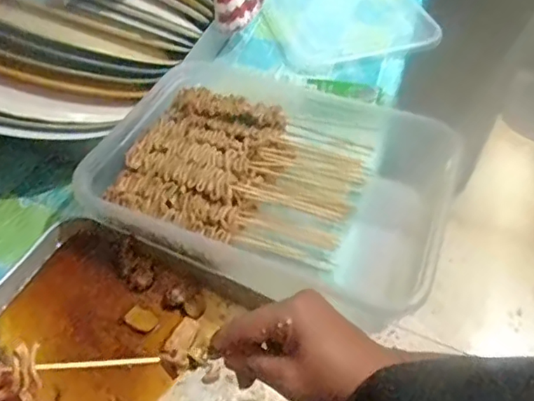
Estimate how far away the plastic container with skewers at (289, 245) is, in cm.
61.5
